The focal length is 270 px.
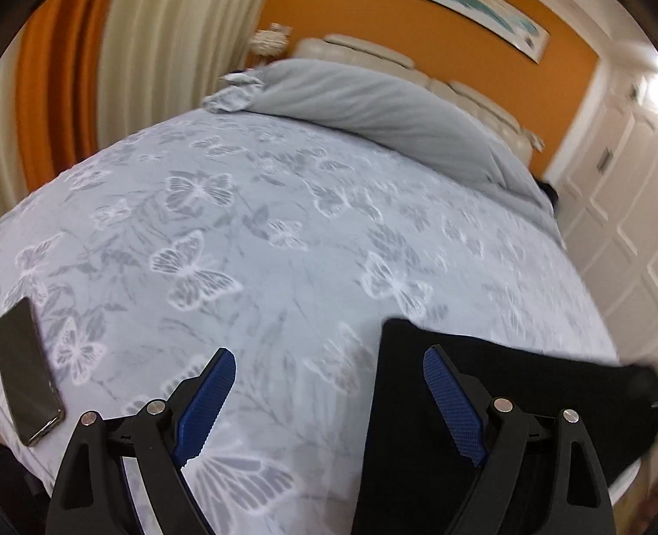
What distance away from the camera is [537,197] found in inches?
40.43

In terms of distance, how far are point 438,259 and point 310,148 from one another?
1.432ft

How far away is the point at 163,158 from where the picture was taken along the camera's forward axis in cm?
43.4

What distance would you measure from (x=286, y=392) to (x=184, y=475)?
0.395ft

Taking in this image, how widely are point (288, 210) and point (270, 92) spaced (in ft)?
2.043

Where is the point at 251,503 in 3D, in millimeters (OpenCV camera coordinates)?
(-60, 179, 139)

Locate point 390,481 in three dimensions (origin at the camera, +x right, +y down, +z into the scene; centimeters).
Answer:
(5.1, 17.5, 16.4)

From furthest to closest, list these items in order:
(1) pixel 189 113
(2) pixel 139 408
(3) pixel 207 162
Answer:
(1) pixel 189 113 > (3) pixel 207 162 > (2) pixel 139 408

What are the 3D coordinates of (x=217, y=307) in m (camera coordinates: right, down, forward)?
(-0.116, 0.040, 0.259)

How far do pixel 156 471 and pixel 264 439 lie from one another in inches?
6.65

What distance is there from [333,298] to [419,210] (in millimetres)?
369

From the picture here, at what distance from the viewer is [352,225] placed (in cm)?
44.3

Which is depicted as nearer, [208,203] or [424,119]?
[208,203]

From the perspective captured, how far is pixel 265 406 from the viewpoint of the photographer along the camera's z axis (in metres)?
0.204

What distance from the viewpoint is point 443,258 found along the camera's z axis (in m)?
0.464

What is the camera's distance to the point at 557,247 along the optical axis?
95.9 centimetres

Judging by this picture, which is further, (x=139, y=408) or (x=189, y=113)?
(x=189, y=113)

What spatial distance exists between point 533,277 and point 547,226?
0.716 metres

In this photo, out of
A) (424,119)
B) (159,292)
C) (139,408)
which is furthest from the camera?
(424,119)

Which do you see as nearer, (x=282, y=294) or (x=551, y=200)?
(x=282, y=294)

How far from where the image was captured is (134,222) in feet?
0.979

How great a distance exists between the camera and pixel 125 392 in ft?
0.539

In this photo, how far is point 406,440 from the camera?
0.196 metres
